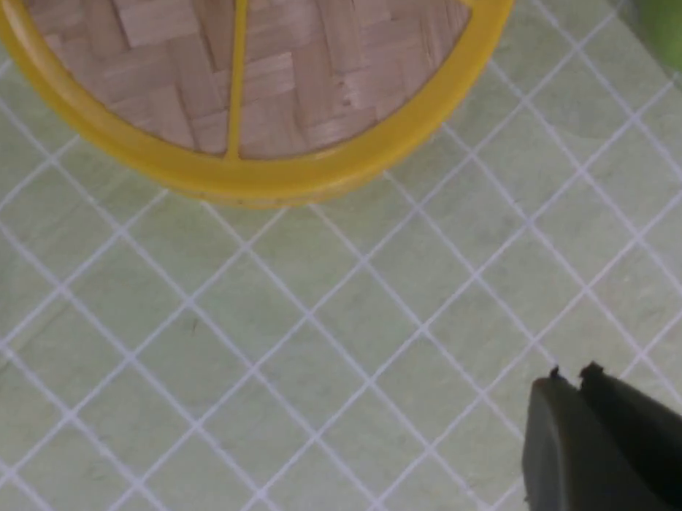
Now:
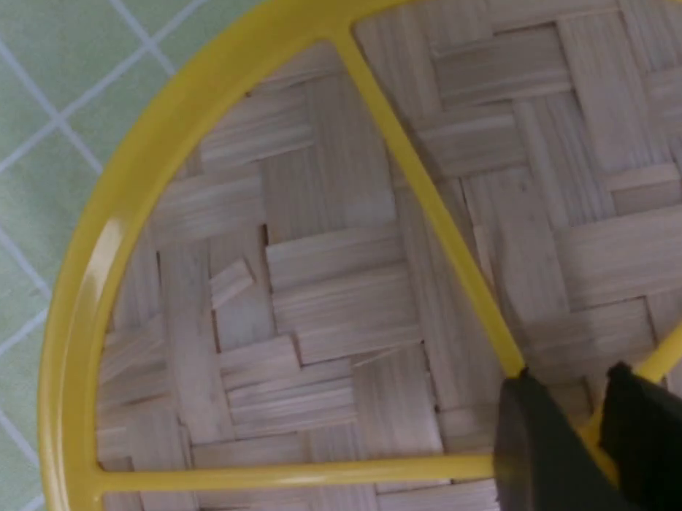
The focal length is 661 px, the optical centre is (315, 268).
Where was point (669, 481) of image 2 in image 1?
on the gripper
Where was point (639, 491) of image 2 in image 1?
on the gripper
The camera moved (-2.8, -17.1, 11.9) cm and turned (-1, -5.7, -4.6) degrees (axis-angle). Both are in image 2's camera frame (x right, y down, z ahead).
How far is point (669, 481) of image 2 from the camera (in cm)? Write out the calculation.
Match in image 1: it moves with the camera, so can't triangulate
Estimated depth: about 9.0 cm
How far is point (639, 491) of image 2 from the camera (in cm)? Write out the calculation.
Match in image 1: it moves with the camera, so can't triangulate
Estimated depth: about 9.8 cm
